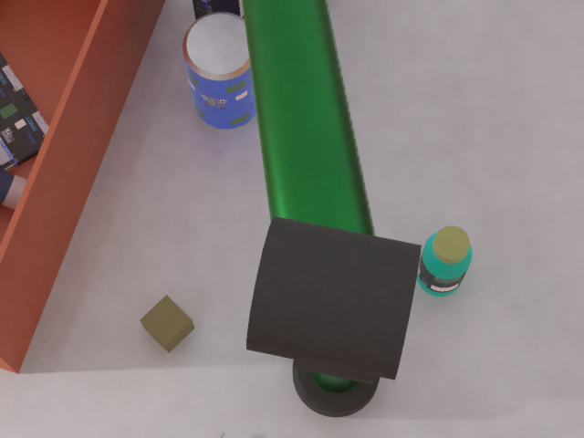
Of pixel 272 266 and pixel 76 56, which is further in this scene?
pixel 76 56

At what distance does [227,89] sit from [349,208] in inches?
23.32

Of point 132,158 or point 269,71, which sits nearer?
point 269,71

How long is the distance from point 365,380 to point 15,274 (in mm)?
301

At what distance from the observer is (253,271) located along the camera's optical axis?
46.58 inches

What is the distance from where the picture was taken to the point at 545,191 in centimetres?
120.5

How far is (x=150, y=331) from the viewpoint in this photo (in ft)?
3.747

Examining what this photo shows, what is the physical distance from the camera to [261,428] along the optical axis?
3.736 ft

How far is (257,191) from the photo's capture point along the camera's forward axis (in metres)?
1.207

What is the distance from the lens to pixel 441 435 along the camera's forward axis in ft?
3.727

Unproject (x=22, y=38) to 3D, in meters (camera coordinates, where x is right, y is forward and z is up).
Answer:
(-0.263, 1.254, 0.176)

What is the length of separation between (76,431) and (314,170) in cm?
63.8

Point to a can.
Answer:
[220, 70]

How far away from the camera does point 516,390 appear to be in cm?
114.8

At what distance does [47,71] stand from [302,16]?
64.2cm

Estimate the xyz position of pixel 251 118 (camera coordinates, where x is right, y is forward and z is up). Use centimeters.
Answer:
(-3.9, 122.1, 9.6)

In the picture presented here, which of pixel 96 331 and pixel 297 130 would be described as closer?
pixel 297 130

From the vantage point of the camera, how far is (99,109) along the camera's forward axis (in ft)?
3.782
